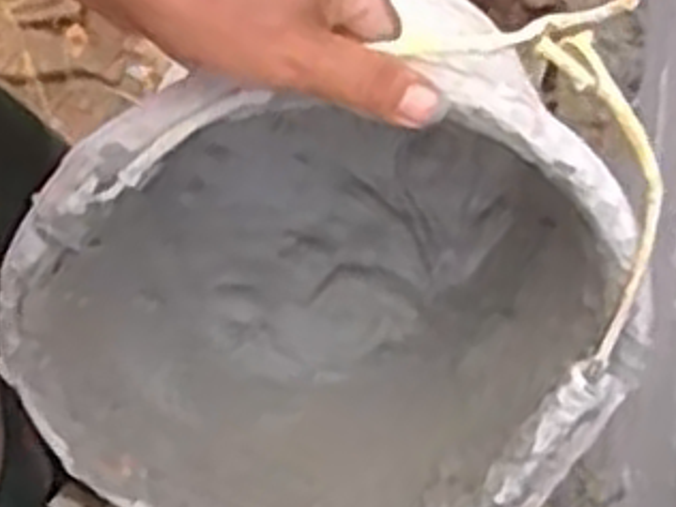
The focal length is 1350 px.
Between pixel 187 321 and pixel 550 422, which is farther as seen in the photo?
pixel 187 321

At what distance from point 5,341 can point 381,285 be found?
0.22 metres

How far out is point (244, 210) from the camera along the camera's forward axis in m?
0.72

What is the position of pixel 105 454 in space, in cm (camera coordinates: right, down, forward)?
(-11.0, 9.5, 64.8)

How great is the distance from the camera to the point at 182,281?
705 mm

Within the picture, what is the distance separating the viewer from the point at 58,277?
0.58m

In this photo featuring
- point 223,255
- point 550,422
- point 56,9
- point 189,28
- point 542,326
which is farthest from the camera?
point 56,9

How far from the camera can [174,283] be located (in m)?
0.70

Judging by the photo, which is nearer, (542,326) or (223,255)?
(542,326)

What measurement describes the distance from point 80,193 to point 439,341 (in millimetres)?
250

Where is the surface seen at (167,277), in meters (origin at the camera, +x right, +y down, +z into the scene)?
(-0.088, 0.012, 0.704)

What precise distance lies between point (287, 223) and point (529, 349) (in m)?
0.15

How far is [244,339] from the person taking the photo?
2.341 ft

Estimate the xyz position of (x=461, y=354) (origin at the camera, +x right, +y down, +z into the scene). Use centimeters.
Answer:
(6.3, 5.2, 69.4)

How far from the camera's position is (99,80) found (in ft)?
4.63

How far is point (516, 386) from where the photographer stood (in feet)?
2.08

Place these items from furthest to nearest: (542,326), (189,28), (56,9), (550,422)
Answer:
(56,9) → (542,326) → (550,422) → (189,28)

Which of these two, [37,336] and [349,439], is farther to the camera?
[349,439]

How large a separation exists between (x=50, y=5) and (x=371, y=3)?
98.2 cm

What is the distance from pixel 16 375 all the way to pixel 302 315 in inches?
6.76

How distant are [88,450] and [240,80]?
0.755 feet

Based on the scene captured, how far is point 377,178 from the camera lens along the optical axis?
0.72 metres

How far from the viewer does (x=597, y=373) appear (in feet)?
1.85
